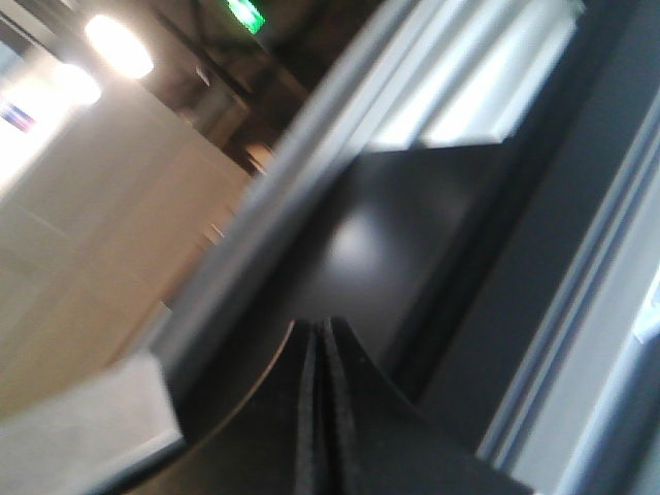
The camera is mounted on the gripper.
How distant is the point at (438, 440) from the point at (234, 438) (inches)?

1

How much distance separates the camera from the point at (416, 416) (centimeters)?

8

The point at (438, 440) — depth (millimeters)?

70

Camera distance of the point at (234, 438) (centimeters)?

7

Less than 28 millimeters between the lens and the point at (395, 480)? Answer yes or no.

no

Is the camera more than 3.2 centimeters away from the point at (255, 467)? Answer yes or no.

yes

